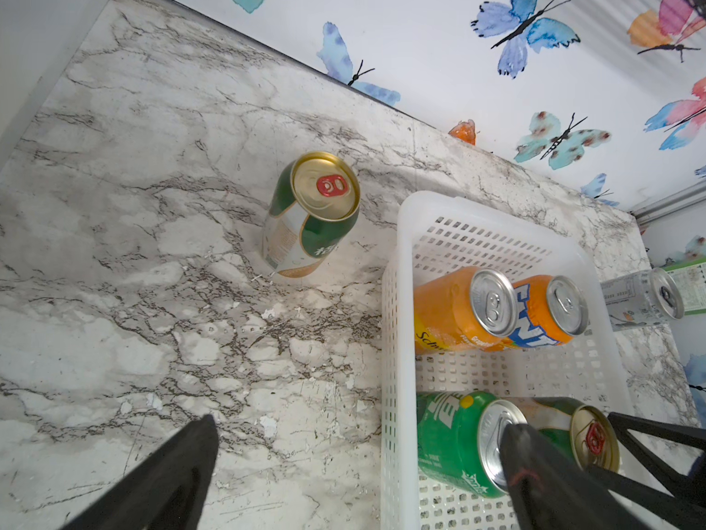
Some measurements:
I'm trying to figure out which is farther from the gripper's fingertips, the basket seen at [452, 234] or the bright green can seen at [462, 419]. Which is it?
=> The basket
From the camera's perspective, does the hand sit right or left of the orange can seen at [465, 305]?
=> Left
If the orange can seen at [465, 305] were slid to the bright green can seen at [462, 419], which way would it move in the image, down or up?
=> Down
Looking at this image, if the gripper moves 30 cm forward, will the fingertips stop short of the orange can seen at [465, 305]? Return a boolean.
=> False
